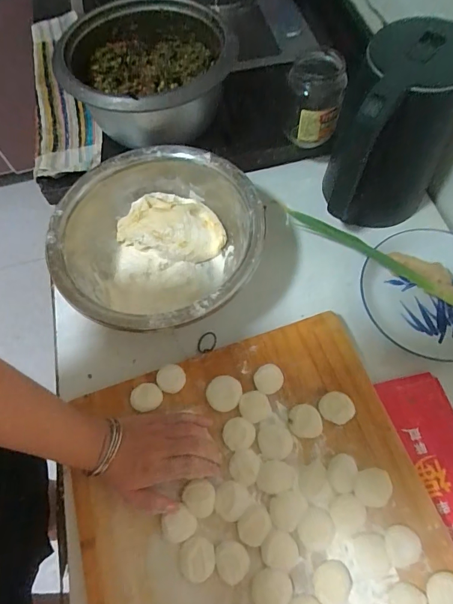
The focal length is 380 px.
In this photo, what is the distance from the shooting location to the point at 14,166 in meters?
1.482

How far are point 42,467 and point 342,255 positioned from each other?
538 mm

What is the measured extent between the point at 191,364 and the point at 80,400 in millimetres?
146

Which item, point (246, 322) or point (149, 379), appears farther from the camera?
point (246, 322)

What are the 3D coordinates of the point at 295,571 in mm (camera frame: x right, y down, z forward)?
(70, 271, 386)

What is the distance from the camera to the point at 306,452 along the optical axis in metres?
0.436

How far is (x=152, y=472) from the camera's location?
398 mm

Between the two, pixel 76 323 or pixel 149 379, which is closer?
pixel 149 379

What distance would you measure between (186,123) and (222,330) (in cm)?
30.2

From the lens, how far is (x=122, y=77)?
1.941ft

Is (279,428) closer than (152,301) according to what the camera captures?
Yes

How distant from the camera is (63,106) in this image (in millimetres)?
673

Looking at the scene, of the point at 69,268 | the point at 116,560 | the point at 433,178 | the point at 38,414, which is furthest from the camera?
the point at 433,178

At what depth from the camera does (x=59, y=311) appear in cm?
56.6

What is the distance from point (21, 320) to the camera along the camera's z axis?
146.2 centimetres

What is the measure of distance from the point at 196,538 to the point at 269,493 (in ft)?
0.295

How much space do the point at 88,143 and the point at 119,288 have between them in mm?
277

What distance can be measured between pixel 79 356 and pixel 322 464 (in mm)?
350

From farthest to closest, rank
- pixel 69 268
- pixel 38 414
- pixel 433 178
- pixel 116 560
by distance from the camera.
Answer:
pixel 433 178, pixel 69 268, pixel 116 560, pixel 38 414

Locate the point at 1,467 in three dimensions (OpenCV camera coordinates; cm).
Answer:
(-31.8, 23.4, 54.3)

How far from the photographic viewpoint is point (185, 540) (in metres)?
0.406

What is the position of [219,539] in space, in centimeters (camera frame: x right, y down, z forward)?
(-0.7, 25.1, 40.7)

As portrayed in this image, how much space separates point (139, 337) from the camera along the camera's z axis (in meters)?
0.531
